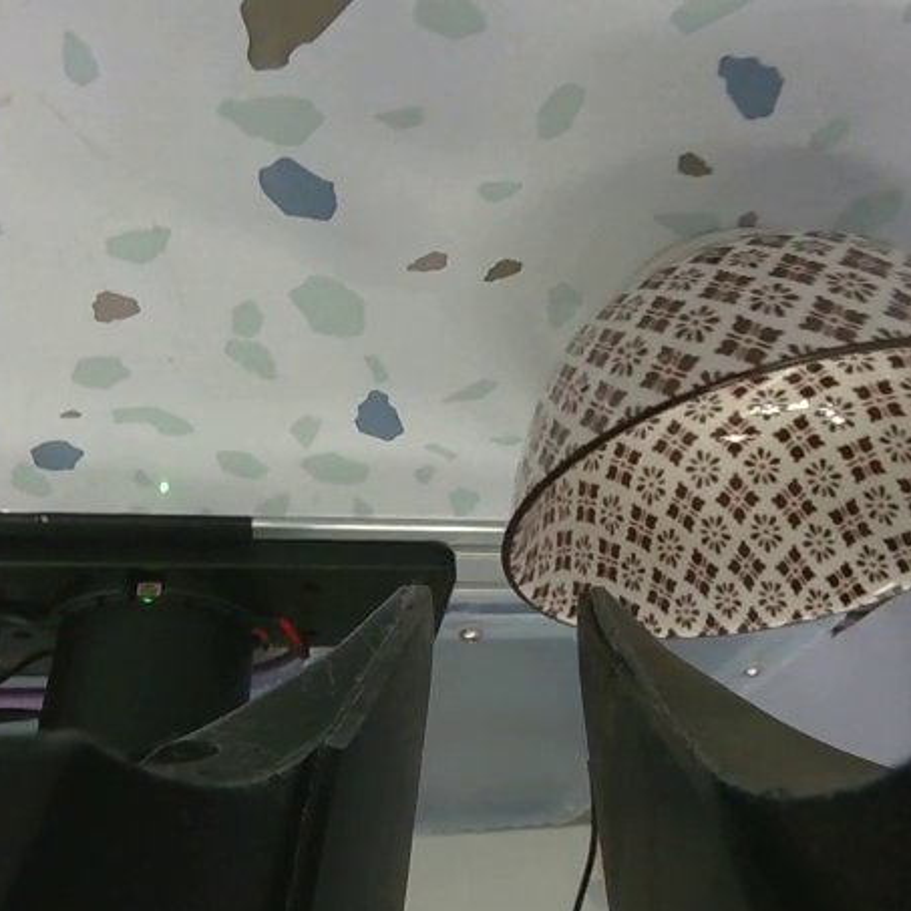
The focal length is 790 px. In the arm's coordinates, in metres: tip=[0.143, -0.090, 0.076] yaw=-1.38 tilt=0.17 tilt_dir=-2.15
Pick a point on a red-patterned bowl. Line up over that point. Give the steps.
Red-patterned bowl: pixel (799, 423)
Where the gripper would land: (466, 318)
Error right in the picture: about 0.085 m
Error up in the picture: about -0.029 m
Picture right, in the arm's axes = (cos(yaw), sin(yaw)) = (cos(-1.38), sin(-1.38)) = (0.190, -0.982)
Picture up, in the arm's axes = (-sin(yaw), cos(yaw)) = (0.982, 0.190)
Move = error right * picture right + error up * picture up = 0.085 * (0.190, -0.982) + (-0.029) * (0.982, 0.190) = (-0.012, -0.089) m
New position = tip + move = (0.143, -0.090) + (-0.012, -0.089) = (0.131, -0.179) m
Distance to move = sqrt((-0.012)^2 + (-0.089)^2) = 0.090 m
Lined up to begin with (within 0.02 m)? 0.090 >= 0.02, so no
